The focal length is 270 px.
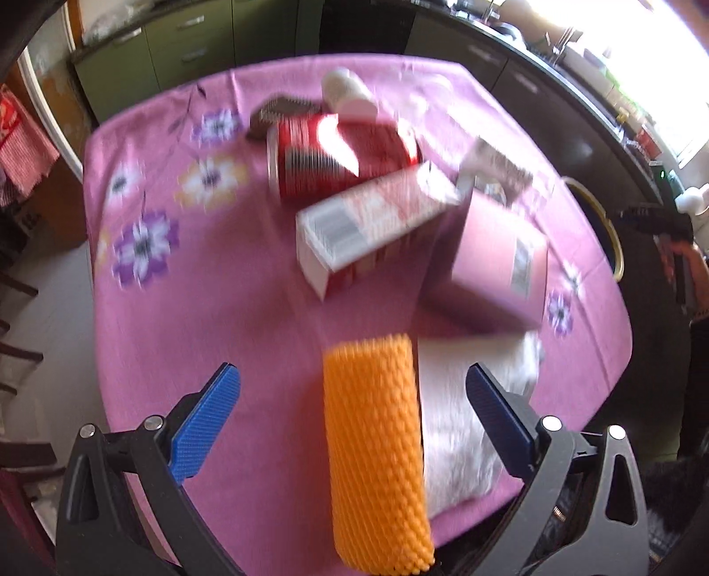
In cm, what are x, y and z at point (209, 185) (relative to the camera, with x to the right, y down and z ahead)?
(-12.4, -9.1, 20.1)

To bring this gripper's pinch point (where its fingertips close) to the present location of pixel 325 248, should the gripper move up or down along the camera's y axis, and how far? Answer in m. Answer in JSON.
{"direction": "up", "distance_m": 0.056}

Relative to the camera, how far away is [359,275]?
7.04 inches

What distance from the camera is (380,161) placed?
0.555ft

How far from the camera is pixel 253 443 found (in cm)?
14.2

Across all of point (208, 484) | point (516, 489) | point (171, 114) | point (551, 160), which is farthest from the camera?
point (551, 160)

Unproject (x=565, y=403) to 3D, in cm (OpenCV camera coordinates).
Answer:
(19.9, 10.6, 18.0)

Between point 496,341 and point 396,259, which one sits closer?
point 496,341

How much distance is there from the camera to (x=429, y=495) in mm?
113

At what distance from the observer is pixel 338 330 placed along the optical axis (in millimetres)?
176

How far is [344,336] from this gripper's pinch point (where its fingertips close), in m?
0.045

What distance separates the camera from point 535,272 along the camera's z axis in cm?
15.4

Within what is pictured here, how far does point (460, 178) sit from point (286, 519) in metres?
0.291

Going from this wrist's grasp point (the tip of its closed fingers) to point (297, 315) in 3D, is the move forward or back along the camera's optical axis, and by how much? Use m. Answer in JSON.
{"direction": "forward", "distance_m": 0.045}

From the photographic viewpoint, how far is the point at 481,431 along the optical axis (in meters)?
0.129

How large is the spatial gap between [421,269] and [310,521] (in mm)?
197

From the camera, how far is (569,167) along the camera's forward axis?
556mm

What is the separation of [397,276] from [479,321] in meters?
0.067

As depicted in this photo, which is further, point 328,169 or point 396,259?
point 396,259

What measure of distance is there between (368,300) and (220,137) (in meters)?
0.223

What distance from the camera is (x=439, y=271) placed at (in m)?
0.164

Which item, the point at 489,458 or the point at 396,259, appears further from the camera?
the point at 396,259

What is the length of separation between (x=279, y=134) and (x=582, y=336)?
1.084 ft

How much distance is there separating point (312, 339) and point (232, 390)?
7.5 centimetres

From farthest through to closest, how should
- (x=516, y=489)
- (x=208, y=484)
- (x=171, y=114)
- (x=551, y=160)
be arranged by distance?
(x=551, y=160) > (x=171, y=114) > (x=516, y=489) > (x=208, y=484)

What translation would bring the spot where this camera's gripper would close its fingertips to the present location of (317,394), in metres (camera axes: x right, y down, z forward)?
(-0.021, 0.029, 0.029)

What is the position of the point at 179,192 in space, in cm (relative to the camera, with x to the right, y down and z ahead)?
(-15.3, -8.6, 19.5)
